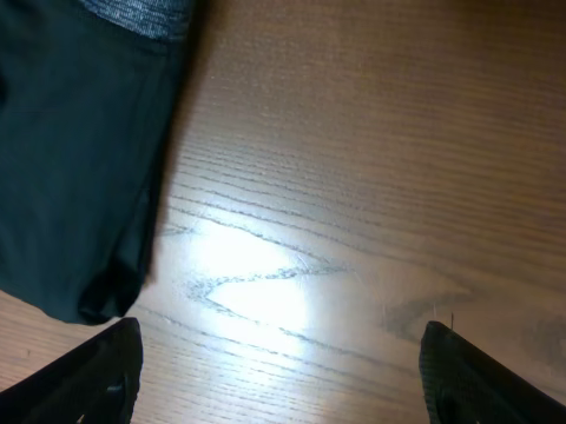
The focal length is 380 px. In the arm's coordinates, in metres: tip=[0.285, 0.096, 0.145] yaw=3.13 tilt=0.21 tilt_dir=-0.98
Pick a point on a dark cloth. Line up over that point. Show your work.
Dark cloth: at (43, 87)
Going straight down, the gripper lands at: (312, 203)
Gap right in the image ≈ -0.177 m
Gap up in the image ≈ 0.071 m
Image right, in the arm's axes = (cos(yaw), sin(yaw)) = (cos(3.13), sin(3.13)) = (-1.000, 0.012)
Image up, in the arm's axes = (-sin(yaw), cos(yaw)) = (-0.012, -1.000)
Move = gap right × image right + gap up × image up = -0.177 × (-1.000, 0.012) + 0.071 × (-0.012, -1.000) = (0.176, -0.073) m
Goal = tip + move = (0.285, 0.096) + (0.176, -0.073) = (0.461, 0.023) m
Distance to move = √(0.176² + (-0.073)²) = 0.191 m
Lined up before moving (within 0.02 m)? 0.191 ≥ 0.02, so no
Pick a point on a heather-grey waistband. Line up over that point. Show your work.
Heather-grey waistband: at (163, 19)
Going straight down, the gripper lands at: (312, 203)
Gap right in the image ≈ -0.089 m
Gap up in the image ≈ 0.109 m
Image right, in the arm's axes = (cos(yaw), sin(yaw)) = (cos(3.13), sin(3.13)) = (-1.000, 0.012)
Image up, in the arm's axes = (-sin(yaw), cos(yaw)) = (-0.012, -1.000)
Move = gap right × image right + gap up × image up = -0.089 × (-1.000, 0.012) + 0.109 × (-0.012, -1.000) = (0.088, -0.110) m
Goal = tip + move = (0.285, 0.096) + (0.088, -0.110) = (0.373, -0.014) m
Distance to move = √(0.088² + (-0.110)²) = 0.141 m
Lined up before moving (within 0.02 m)? 0.141 ≥ 0.02, so no
